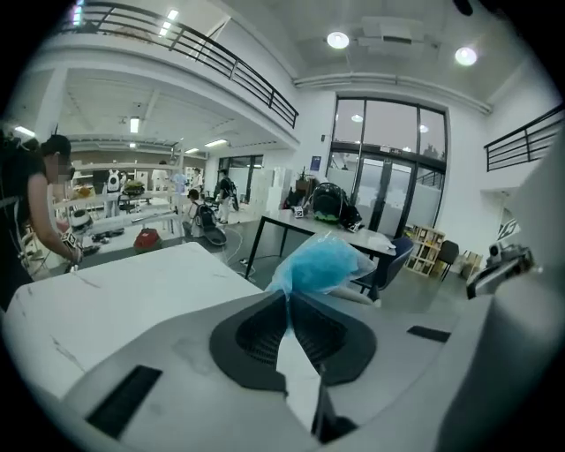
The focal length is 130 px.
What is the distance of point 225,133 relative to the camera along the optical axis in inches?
135.80

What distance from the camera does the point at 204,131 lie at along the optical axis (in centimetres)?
326.3

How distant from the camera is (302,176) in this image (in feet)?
11.970

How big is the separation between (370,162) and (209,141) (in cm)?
518.2

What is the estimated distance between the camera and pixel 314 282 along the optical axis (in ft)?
0.350

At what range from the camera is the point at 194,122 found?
2598 mm

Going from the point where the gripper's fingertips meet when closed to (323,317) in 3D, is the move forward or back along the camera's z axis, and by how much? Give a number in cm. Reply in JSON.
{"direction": "back", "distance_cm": 3.8}

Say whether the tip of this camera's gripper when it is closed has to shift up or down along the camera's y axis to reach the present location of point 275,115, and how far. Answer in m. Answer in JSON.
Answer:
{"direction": "up", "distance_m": 2.902}

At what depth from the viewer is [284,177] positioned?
4.025 metres

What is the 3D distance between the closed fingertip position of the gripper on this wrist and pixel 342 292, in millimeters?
234

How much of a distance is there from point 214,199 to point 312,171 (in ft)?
13.091

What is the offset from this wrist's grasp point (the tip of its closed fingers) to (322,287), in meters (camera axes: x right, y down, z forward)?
(0.024, 0.000, -0.002)

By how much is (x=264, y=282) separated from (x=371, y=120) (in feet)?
16.296

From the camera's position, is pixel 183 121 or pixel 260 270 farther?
pixel 183 121

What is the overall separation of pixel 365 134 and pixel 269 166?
3.289 m

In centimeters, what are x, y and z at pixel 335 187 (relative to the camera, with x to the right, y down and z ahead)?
(42.6, -32.4, 106.7)

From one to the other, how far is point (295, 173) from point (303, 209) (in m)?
3.228

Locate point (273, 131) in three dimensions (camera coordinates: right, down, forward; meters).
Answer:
(-0.302, -2.384, 2.943)

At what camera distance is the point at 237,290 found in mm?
289

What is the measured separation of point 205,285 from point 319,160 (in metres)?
4.227

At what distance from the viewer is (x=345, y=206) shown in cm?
110.4

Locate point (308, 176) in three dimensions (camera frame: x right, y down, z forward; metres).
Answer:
(0.682, -1.466, 3.764)

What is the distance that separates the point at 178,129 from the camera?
9.252ft

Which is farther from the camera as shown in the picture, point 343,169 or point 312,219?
point 343,169

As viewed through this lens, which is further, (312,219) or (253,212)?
(253,212)

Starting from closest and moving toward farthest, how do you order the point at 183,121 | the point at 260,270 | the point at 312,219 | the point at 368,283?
1. the point at 368,283
2. the point at 312,219
3. the point at 260,270
4. the point at 183,121

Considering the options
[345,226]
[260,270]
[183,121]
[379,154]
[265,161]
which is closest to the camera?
[345,226]
